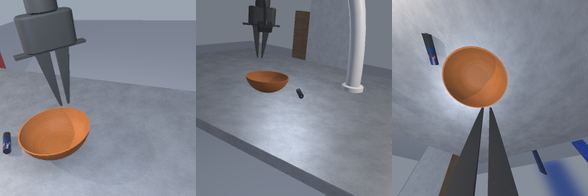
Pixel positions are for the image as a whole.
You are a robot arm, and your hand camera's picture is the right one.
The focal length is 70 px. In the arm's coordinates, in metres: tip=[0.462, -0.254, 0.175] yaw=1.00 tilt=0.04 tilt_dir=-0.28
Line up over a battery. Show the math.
Battery: at (430, 48)
Going straight down, the gripper lands at: (487, 83)
Error right in the image ≈ -0.132 m
Error up in the image ≈ 0.100 m
Image right, in the arm's axes = (cos(yaw), sin(yaw)) = (cos(1.00), sin(1.00)) = (0.540, 0.841)
Image up, in the arm's axes = (-sin(yaw), cos(yaw)) = (-0.841, 0.540)
Move = error right × image right + error up × image up = -0.132 × (0.540, 0.841) + 0.100 × (-0.841, 0.540) = (-0.155, -0.057) m
Target = tip + move = (0.462, -0.254) + (-0.155, -0.057) = (0.307, -0.311) m
Length of the move = √((-0.155)² + (-0.057)²) = 0.165 m
Lined up before moving (within 0.02 m)? 0.165 ≥ 0.02, so no
